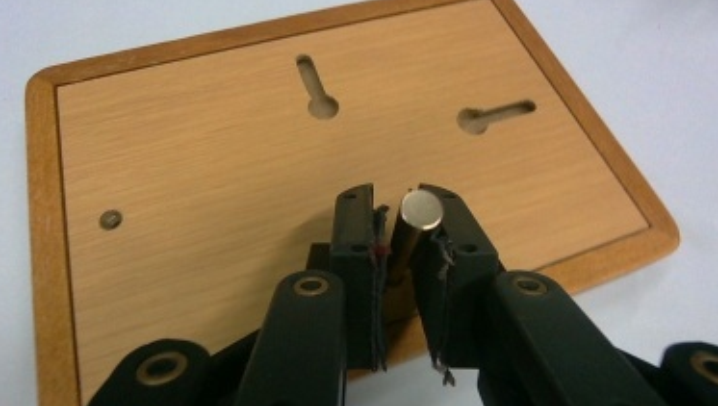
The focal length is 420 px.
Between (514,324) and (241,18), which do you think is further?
(241,18)

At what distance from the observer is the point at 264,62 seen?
0.500ft

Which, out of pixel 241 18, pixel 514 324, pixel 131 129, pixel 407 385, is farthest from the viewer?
pixel 241 18

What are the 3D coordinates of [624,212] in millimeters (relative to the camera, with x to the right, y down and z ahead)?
(82, 3, 128)

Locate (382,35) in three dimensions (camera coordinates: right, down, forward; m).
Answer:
(0.009, -0.064, 0.161)

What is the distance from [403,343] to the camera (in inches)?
4.37

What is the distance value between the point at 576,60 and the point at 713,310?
10.8cm

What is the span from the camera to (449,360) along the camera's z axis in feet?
0.262

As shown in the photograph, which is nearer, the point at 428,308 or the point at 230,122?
the point at 428,308

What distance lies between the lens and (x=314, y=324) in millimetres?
61

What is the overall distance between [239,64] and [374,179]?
0.067 meters

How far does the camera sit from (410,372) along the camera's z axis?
0.389 ft

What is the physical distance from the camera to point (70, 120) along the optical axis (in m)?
0.138

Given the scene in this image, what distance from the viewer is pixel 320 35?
15.9cm

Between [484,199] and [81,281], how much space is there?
0.395 ft

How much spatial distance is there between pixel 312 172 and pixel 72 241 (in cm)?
7.3

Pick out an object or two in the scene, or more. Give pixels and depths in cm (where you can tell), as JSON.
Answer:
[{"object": "short brass-coloured metal peg", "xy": [420, 210]}, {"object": "board", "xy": [216, 158], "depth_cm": 13.4}]

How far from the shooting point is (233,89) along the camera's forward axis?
0.147 m
